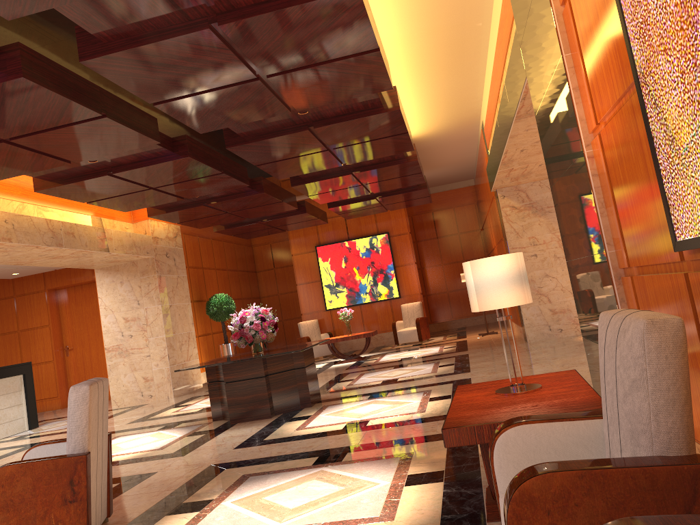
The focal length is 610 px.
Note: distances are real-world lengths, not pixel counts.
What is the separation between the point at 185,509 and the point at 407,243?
39.5ft

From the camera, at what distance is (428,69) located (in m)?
8.41

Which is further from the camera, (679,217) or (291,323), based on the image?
(291,323)

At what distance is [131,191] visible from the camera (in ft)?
28.4

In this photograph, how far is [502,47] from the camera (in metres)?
6.54

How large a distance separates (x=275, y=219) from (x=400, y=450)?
29.9 ft

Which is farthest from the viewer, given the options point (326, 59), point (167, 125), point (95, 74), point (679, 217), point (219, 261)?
point (219, 261)

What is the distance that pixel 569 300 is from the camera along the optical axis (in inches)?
409

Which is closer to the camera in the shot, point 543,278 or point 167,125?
point 167,125

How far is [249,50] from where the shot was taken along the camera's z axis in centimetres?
485

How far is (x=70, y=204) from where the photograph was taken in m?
10.1

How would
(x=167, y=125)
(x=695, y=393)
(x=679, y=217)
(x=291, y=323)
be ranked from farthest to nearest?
(x=291, y=323)
(x=167, y=125)
(x=695, y=393)
(x=679, y=217)

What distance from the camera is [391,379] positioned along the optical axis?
8.85m

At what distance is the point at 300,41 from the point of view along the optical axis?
4.84 metres

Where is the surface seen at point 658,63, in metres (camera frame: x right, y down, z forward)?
(1.11, -0.63, 2.18)

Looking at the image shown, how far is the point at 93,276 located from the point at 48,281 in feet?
3.75

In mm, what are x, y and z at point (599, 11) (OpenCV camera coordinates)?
(1200, -1090, 2909)

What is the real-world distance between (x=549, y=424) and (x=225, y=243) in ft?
48.8

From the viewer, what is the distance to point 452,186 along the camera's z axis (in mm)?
17824

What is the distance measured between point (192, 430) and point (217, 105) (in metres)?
3.92

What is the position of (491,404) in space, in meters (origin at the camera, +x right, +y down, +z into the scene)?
(0.71, 0.84, 3.05)

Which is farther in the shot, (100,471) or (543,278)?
(543,278)

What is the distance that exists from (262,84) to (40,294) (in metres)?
10.5
